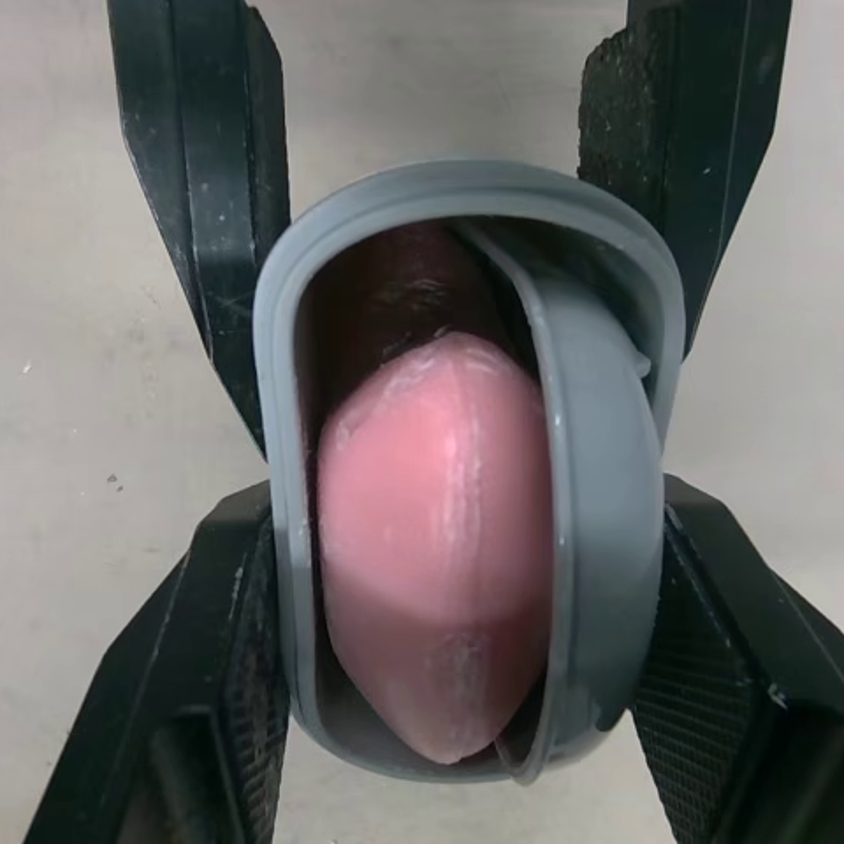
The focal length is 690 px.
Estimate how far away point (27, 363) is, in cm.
16.3
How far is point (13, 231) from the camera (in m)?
0.162
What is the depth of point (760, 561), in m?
0.066
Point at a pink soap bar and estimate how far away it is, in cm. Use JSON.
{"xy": [431, 466], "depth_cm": 5.9}
